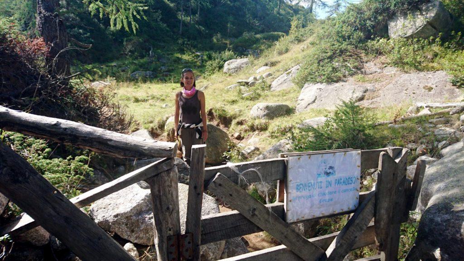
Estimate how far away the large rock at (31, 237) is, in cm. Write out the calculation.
Edge pixels: (15, 241), (45, 230)
Physical size ~ 35.1 cm
Size in pixels = sqrt((45 - 15)**2 + (241 - 230)**2) = 32 px
Focal length ~ 300 px
Distance = focal length * physical size / size in pixels = 300 * 35.1 / 32 = 329.1 cm
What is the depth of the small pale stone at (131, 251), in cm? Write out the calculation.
Edge pixels: (124, 245), (139, 260)
Physical size ~ 25.7 cm
Size in pixels = sqrt((139 - 124)**2 + (260 - 245)**2) = 21 px
Distance = focal length * physical size / size in pixels = 300 * 25.7 / 21 = 367.1 cm
